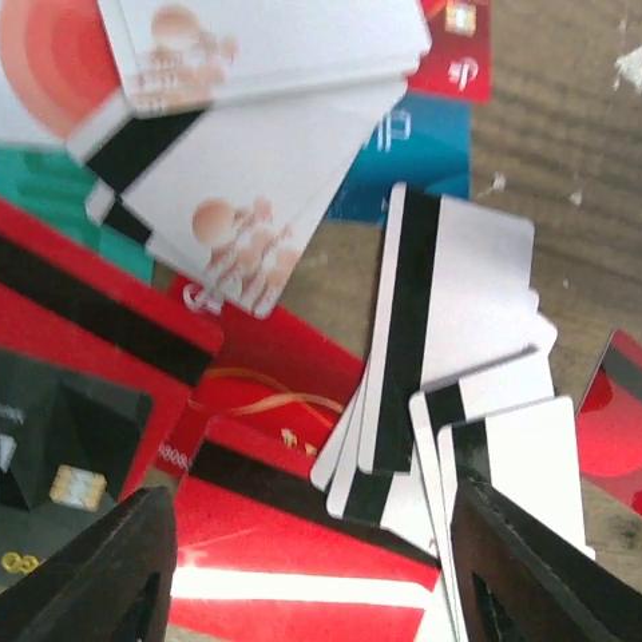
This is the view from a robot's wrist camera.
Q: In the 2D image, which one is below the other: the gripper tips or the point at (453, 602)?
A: In the 2D image, the point at (453, 602) is below the gripper tips.
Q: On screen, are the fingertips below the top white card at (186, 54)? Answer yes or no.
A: Yes.
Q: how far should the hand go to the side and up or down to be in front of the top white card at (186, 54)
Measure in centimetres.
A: You'd go 3.3 cm to the left and 7.9 cm up.
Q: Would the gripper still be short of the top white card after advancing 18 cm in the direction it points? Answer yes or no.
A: no
